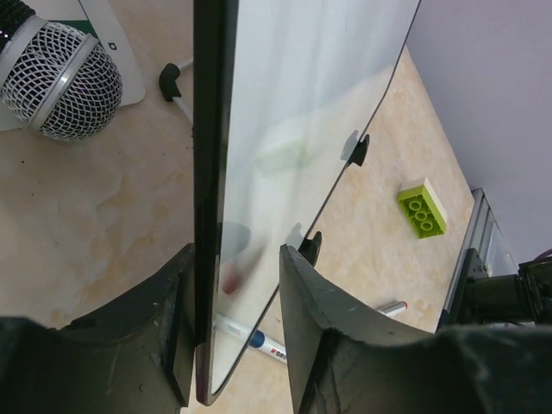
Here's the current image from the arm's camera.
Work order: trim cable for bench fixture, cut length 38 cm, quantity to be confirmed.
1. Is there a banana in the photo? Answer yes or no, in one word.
No
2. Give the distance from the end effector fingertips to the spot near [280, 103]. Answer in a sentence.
The spot near [280, 103] is located 0.065 meters from the end effector's fingertips.
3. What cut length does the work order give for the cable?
The work order gives a cut length of 38 cm.
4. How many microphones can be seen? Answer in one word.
One
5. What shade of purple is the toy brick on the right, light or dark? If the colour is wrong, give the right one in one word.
Green
